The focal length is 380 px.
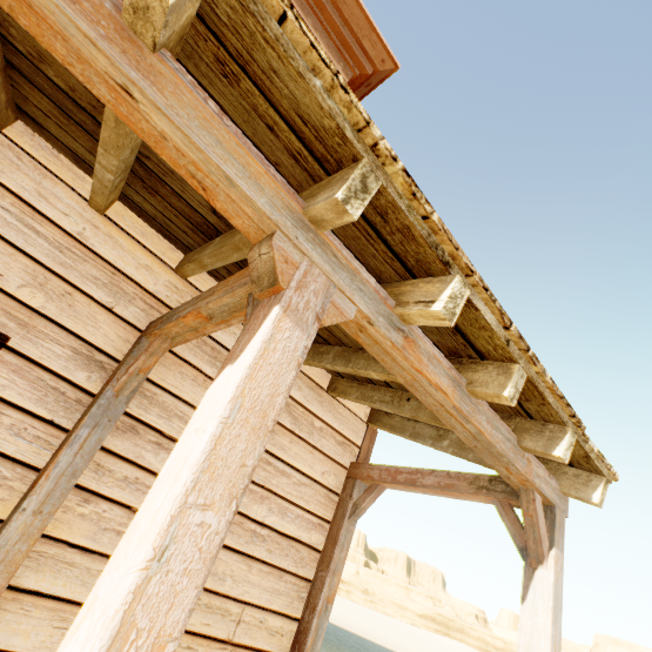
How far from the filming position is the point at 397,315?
1.63 m

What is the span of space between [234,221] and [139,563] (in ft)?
3.39

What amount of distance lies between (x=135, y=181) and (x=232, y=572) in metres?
2.90

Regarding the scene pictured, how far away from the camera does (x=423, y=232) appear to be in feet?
4.59

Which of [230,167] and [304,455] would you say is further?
[304,455]

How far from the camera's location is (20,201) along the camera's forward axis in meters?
2.46

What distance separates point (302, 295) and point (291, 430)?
2.49 metres

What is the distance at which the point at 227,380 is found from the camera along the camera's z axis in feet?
3.67

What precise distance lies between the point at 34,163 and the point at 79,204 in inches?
13.1

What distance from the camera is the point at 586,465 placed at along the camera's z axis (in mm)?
2404

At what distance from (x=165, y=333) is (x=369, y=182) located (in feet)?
5.70

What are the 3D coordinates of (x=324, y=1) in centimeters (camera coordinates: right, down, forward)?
(-1, -385, 459)

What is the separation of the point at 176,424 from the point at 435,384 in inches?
79.5

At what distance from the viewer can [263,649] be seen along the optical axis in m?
2.93

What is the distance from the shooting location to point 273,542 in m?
3.17

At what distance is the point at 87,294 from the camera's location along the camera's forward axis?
2.61 metres

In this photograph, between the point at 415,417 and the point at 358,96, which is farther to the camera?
the point at 358,96

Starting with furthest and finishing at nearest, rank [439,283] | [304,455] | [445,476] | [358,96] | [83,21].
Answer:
[358,96], [304,455], [445,476], [439,283], [83,21]

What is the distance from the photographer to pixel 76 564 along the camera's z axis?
2.27 metres

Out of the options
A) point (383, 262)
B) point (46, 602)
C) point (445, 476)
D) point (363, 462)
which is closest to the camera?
point (383, 262)

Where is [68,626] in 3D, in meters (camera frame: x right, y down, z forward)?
(-1.52, 1.78, 2.18)

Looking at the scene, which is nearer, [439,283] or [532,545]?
[439,283]

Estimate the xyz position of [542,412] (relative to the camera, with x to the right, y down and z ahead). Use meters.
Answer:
(1.23, 0.49, 2.10)
